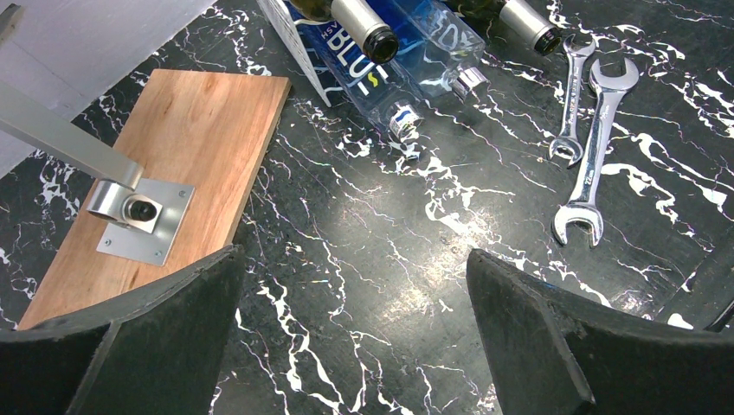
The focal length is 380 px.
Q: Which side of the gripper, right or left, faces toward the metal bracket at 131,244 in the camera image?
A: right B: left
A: B
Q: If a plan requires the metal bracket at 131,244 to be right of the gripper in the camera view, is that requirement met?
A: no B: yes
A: A
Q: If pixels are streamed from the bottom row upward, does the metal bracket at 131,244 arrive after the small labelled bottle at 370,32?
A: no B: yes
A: A
